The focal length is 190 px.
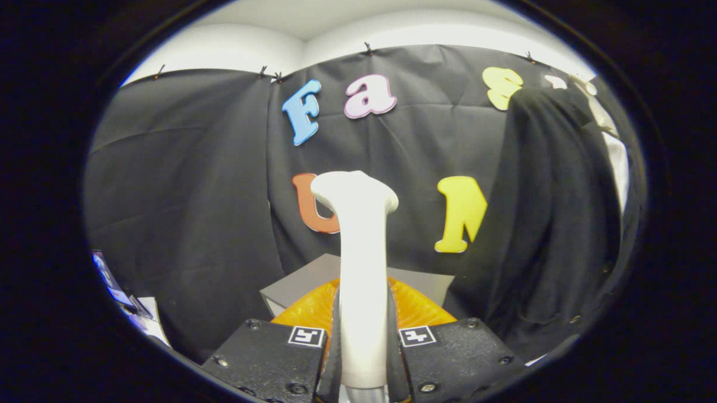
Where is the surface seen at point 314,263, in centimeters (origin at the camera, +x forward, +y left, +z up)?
(57.7, 14.5, -22.9)

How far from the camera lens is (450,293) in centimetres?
29.2

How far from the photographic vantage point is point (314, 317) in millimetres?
83

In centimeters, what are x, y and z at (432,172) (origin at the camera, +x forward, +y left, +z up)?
(58.1, -23.9, 11.0)

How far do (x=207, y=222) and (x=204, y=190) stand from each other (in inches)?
5.67

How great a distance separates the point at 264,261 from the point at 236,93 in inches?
36.85

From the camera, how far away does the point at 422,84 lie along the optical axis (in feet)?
1.738

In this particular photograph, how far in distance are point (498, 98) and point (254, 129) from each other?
3.319 feet

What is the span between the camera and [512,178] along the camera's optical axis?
17.7cm

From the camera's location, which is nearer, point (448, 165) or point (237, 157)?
point (448, 165)

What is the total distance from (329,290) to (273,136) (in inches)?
33.61

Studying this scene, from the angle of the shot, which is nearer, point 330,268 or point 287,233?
point 330,268

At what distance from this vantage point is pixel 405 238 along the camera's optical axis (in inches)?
25.55

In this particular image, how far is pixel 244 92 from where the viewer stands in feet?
1.991

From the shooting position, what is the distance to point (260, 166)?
778 mm

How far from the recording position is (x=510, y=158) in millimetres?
179

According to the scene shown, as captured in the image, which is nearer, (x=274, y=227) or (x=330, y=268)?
(x=330, y=268)
